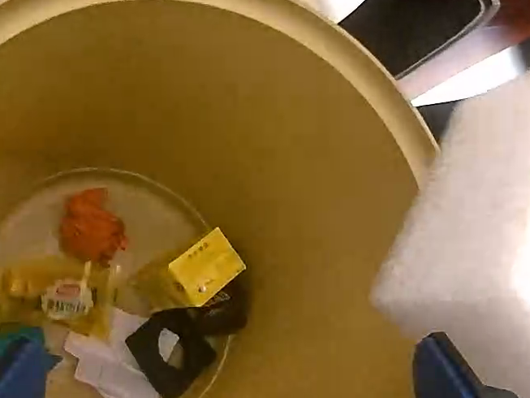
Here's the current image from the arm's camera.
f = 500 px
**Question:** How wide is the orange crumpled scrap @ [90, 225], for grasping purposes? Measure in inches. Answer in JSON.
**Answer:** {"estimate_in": 2.3}

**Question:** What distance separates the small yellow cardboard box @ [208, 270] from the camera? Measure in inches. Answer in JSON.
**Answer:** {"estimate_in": 14.2}

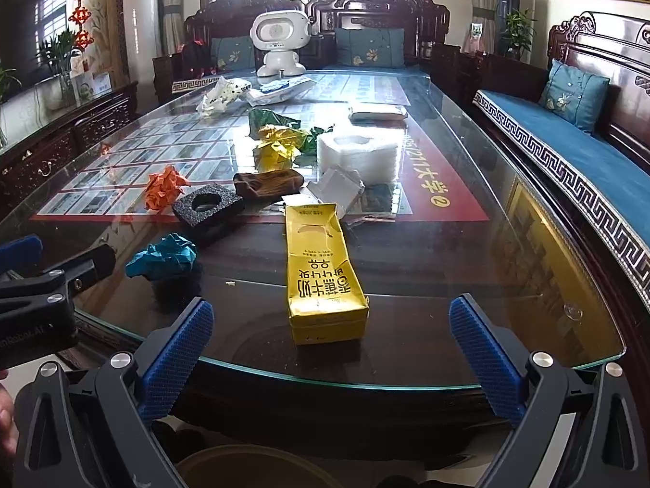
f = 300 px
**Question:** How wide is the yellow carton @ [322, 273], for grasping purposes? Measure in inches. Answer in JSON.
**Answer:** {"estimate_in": 1.8}

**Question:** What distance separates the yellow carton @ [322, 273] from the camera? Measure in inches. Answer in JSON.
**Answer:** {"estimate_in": 8.0}

